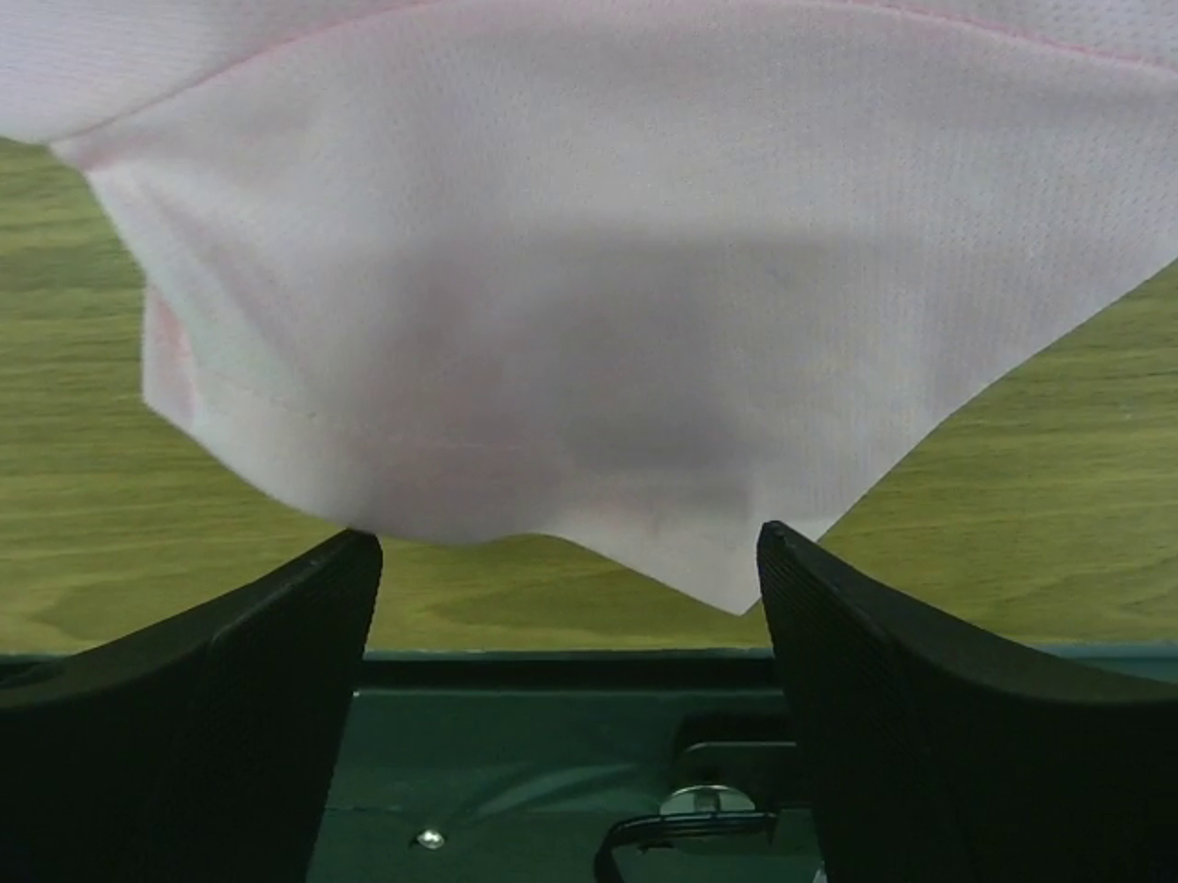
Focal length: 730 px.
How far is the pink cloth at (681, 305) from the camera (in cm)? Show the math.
Real size ≈ 17.6 cm
Edges: (148, 305), (1103, 305)
Size in pixels = 1103 − 148 = 955 px
Distance from the camera = focal length × real size / size in pixels = 730 × 17.6 / 955 = 13.5 cm
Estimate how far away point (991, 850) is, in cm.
6.7
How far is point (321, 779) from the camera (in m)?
0.118
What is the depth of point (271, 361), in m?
0.141
